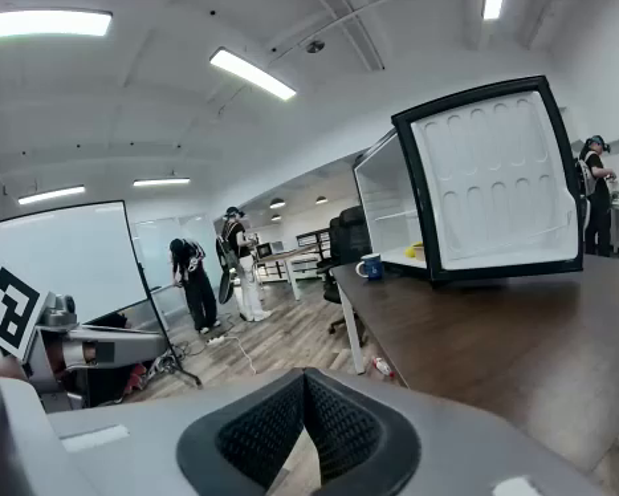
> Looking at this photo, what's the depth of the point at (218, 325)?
2861 millimetres.
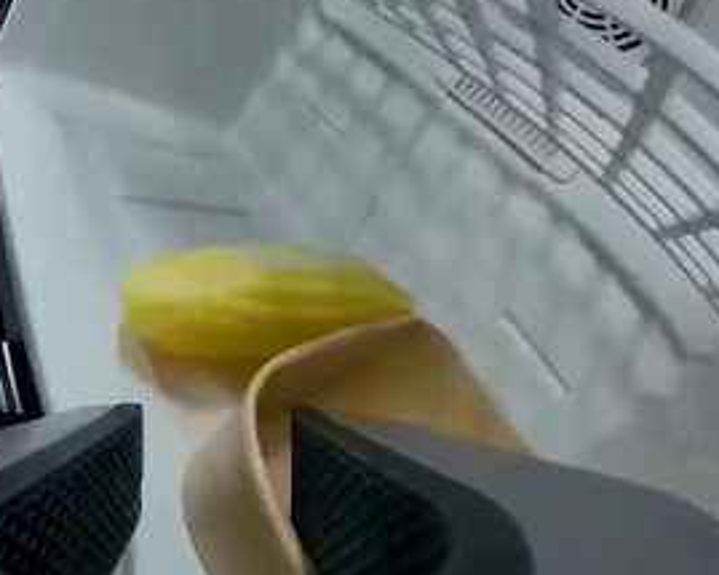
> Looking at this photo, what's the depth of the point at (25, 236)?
124 millimetres.
